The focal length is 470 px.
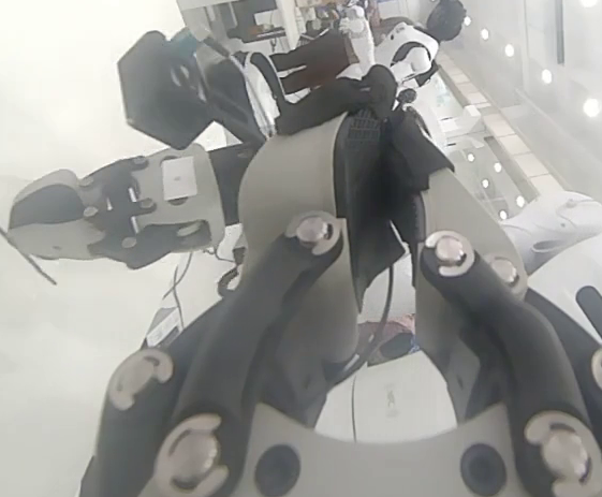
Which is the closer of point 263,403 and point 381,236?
point 263,403

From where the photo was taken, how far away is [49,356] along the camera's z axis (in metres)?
0.473

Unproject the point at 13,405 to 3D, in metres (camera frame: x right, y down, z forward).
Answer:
(-0.200, 0.101, 0.435)

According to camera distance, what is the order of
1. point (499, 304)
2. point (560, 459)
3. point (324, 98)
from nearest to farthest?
point (560, 459)
point (499, 304)
point (324, 98)

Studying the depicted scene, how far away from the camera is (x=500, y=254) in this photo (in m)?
0.092

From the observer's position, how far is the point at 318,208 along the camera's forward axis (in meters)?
0.110

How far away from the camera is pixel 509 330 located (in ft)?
0.254

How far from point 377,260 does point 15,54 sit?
18.24 inches

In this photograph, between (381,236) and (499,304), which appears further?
(381,236)

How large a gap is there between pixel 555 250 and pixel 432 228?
2.070ft

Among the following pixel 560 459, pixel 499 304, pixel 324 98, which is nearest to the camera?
pixel 560 459

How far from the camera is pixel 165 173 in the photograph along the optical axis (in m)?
0.340

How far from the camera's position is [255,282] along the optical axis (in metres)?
0.094

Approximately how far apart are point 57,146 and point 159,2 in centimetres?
37.1

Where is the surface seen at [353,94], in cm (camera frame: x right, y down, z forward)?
(1.4, -4.1, 12.1)

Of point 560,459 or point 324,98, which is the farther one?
point 324,98

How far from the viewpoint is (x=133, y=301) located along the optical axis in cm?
59.7

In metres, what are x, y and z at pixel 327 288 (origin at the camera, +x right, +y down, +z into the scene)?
(0.006, 0.006, 0.097)

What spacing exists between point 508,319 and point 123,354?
1.767 ft

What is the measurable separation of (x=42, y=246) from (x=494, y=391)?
1.041ft

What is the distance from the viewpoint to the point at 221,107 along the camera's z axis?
0.276 m

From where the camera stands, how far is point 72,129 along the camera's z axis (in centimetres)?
52.1
